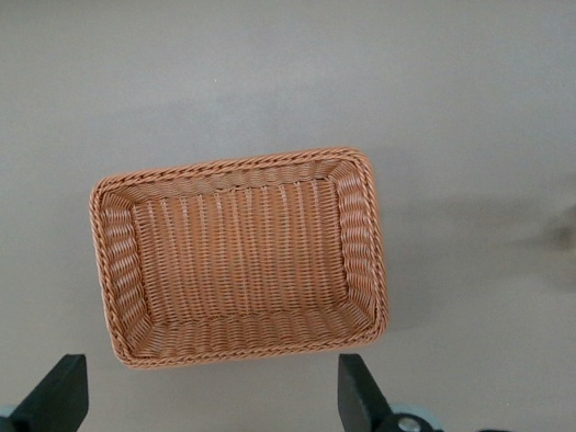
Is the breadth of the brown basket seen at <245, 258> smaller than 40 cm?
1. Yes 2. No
1. Yes
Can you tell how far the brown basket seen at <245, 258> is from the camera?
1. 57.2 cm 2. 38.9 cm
1. 57.2 cm
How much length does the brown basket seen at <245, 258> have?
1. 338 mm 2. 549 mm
1. 338 mm
